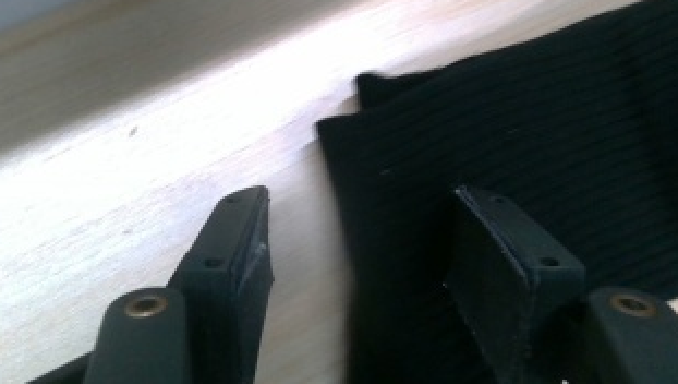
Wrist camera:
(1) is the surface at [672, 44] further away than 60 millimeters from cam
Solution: yes
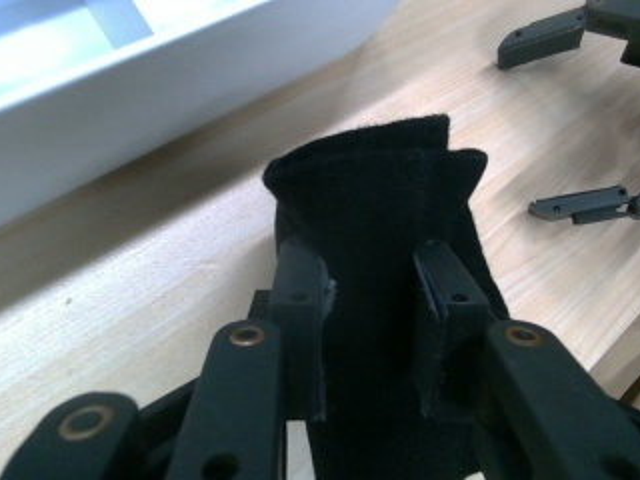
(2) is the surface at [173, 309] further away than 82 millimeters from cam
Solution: yes
